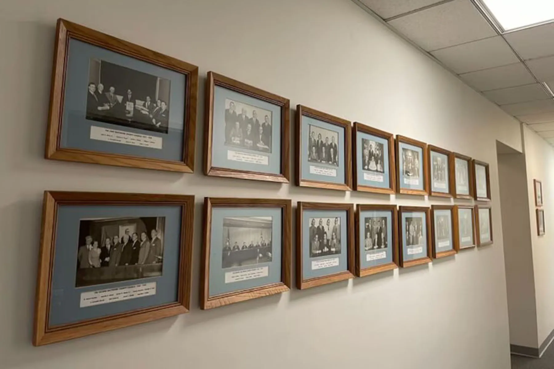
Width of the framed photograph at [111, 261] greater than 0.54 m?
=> no
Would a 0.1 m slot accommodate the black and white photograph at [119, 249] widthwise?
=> no
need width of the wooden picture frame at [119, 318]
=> 0.52 m
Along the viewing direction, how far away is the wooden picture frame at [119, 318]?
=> 1.30 m
